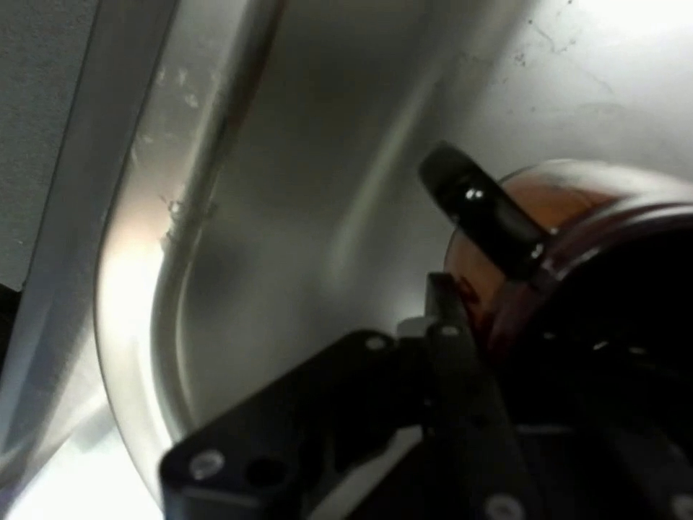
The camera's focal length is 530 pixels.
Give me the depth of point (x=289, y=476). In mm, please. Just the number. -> 86
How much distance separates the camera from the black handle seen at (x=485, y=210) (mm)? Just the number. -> 135
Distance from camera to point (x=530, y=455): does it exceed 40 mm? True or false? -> True
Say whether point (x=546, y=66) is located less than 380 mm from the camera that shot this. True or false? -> True
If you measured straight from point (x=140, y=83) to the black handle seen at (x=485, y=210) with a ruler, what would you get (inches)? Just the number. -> 4.8
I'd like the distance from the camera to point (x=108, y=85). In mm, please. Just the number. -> 184
